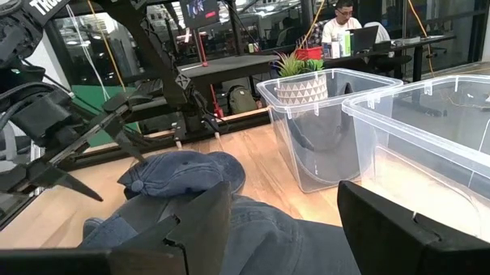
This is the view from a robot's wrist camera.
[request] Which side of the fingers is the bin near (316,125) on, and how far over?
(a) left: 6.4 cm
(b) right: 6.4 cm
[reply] b
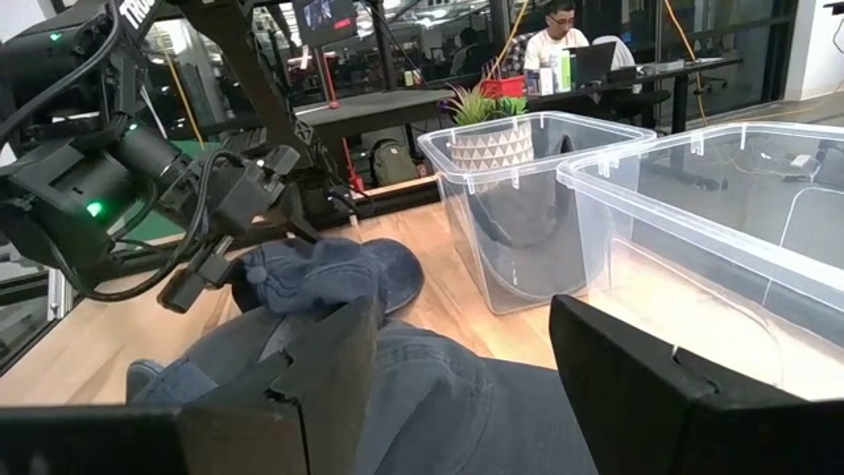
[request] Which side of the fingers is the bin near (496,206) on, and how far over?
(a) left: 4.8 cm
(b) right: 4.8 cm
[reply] b
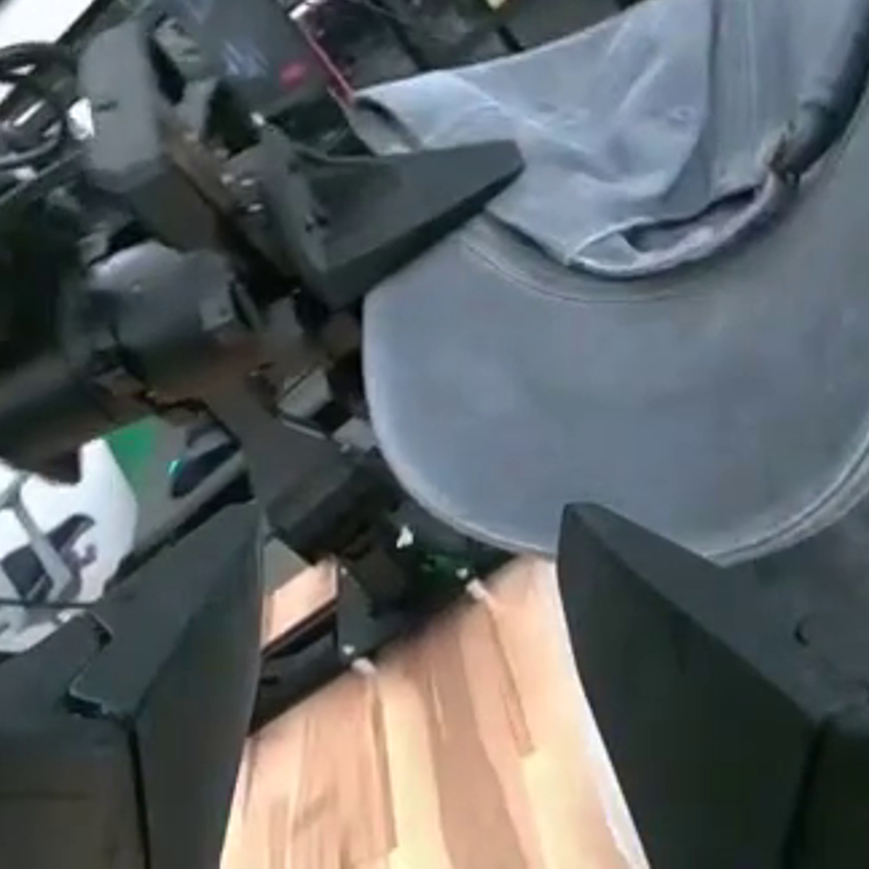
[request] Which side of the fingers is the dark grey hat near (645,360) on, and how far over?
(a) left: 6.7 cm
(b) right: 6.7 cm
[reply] b
